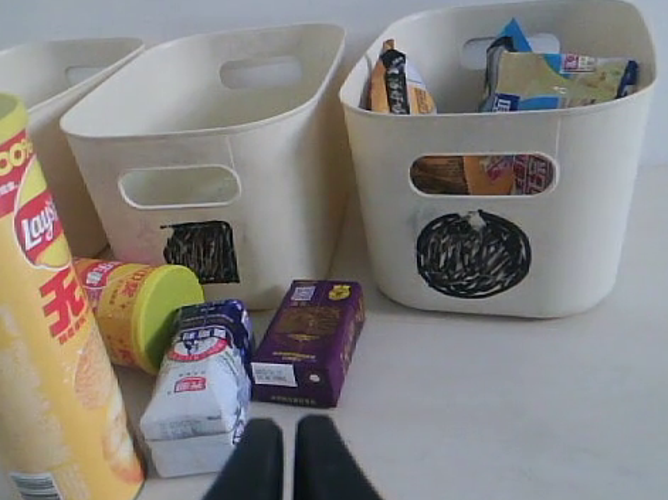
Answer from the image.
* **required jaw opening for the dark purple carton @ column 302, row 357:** 53 mm.
